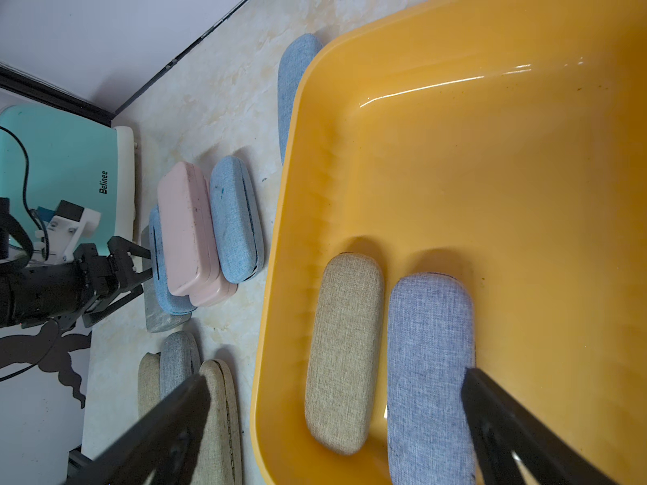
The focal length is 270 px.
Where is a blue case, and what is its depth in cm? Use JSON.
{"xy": [233, 199], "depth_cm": 34.4}
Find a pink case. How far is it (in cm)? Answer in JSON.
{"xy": [195, 278], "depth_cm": 32.3}
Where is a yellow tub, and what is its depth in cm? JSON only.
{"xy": [511, 145], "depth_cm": 21.7}
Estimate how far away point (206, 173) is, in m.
0.446
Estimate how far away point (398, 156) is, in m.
0.264
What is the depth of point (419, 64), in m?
0.240
